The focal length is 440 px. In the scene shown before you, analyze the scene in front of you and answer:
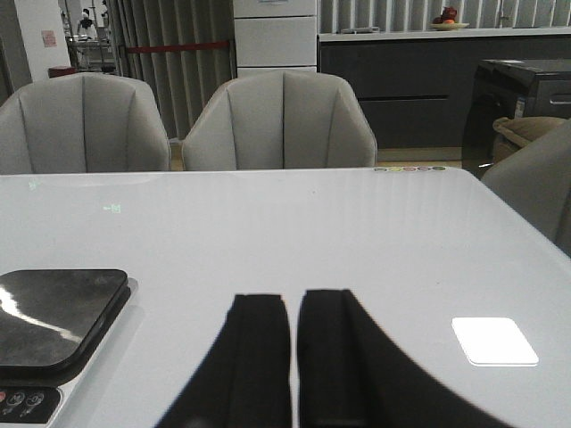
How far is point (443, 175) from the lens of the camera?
2.701 feet

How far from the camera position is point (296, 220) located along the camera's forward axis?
657 millimetres

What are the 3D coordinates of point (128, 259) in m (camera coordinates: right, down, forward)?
(-0.196, 0.071, 0.558)

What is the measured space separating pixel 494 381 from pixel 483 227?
0.30m

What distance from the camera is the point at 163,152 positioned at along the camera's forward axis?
1082 mm

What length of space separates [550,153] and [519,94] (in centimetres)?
112.0

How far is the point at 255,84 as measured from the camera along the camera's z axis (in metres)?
1.17

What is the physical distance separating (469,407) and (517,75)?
197.4 centimetres

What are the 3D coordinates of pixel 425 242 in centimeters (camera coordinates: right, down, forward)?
(18.8, 5.1, 58.1)

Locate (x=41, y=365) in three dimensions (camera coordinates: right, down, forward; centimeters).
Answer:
(-18.1, 12.1, 33.2)

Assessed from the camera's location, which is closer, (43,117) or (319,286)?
(319,286)

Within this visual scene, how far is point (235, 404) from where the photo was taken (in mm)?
71

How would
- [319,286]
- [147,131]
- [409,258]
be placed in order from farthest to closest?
[147,131] > [409,258] > [319,286]

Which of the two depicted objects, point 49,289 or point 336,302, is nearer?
point 336,302

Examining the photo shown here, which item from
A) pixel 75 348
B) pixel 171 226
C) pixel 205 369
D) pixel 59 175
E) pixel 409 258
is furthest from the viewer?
pixel 59 175

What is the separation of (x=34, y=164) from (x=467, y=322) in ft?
3.69

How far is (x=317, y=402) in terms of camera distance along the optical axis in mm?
79

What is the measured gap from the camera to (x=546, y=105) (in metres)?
1.62

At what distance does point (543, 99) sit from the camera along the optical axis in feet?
5.31

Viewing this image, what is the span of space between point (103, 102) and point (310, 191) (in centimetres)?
69.8

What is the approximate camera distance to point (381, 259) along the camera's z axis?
1.779ft

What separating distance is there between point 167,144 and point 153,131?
4.6 cm

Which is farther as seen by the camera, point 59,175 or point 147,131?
point 147,131
